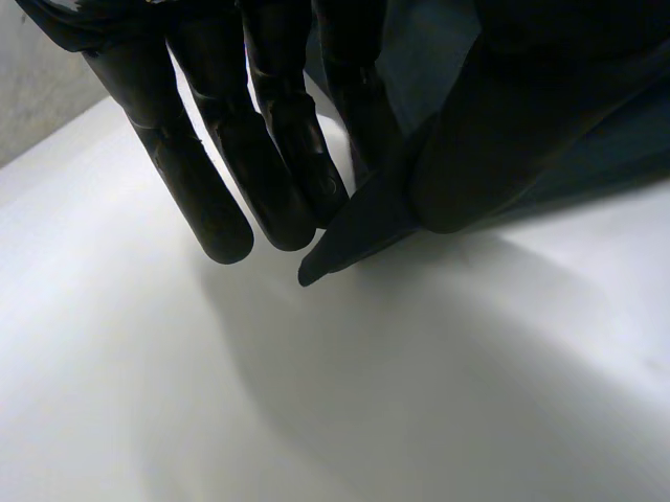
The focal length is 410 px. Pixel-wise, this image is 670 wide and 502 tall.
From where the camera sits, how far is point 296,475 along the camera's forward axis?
0.10 metres

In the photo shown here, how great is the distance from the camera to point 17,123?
45.9 cm

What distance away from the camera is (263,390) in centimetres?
12.4

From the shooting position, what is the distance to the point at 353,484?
99 mm

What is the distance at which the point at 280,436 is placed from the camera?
11.3 cm

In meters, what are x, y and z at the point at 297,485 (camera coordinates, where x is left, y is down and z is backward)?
(0.010, 0.058, -0.102)

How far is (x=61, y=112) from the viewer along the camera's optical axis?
0.48m

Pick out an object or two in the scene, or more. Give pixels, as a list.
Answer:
- cloth [362,220]

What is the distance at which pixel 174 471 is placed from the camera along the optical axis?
11.5 centimetres

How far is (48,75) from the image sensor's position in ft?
1.49
